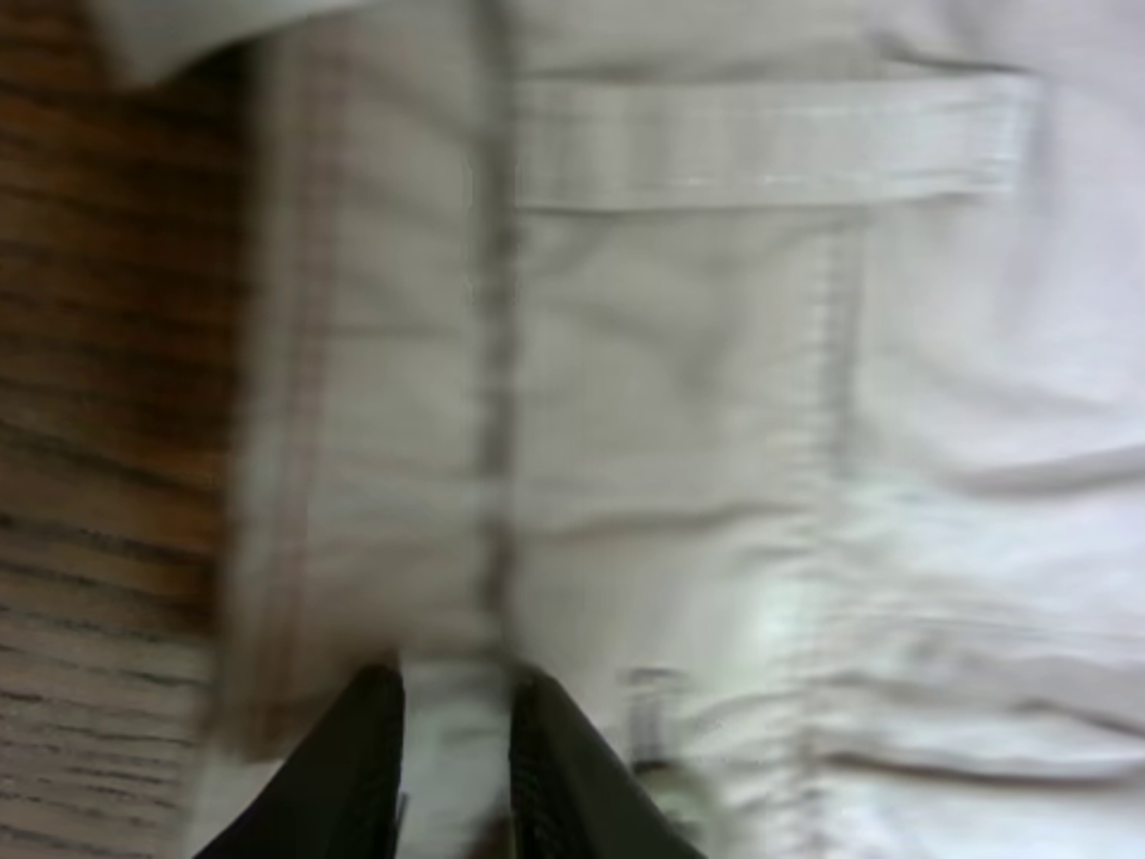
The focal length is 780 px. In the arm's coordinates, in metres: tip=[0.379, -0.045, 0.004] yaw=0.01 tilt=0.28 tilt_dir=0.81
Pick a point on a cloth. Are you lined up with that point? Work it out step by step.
Cloth: pixel (738, 402)
Where the gripper would land: (447, 681)
Error right in the picture ≈ 0.034 m
Error up in the picture ≈ 0.037 m
Picture right, in the arm's axes = (cos(yaw), sin(yaw)) = (cos(0.01), sin(0.01)) = (1.000, 0.010)
Picture up, in the arm's axes = (-sin(yaw), cos(yaw)) = (-0.010, 1.000)
Move = error right * picture right + error up * picture up = 0.034 * (1.000, 0.010) + 0.037 * (-0.010, 1.000) = (0.034, 0.037) m
New position = tip + move = (0.379, -0.045) + (0.034, 0.037) = (0.413, -0.008) m
Length of the move = sqrt(0.034^2 + 0.037^2) = 0.050 m
Lined up (within 0.02 m)? 0.050 >= 0.02, so no
